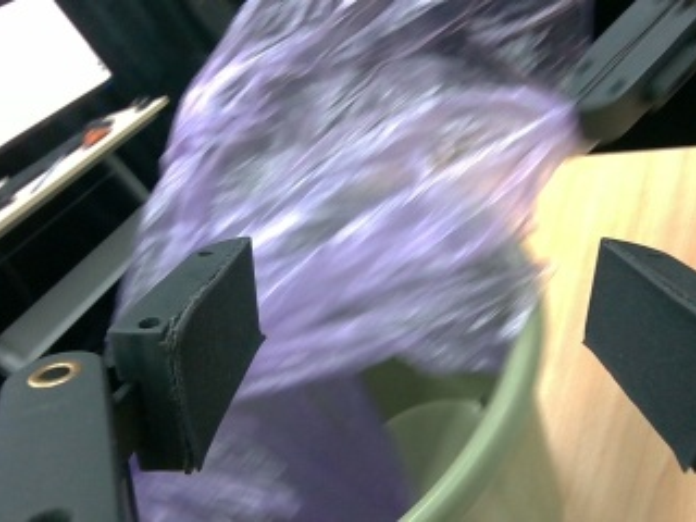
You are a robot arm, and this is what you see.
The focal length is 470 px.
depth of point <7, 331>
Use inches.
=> 69
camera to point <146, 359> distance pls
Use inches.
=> 3
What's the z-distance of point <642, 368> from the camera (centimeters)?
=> 8
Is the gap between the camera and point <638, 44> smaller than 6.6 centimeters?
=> No.
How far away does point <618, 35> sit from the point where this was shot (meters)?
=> 0.13
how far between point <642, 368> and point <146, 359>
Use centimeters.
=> 8
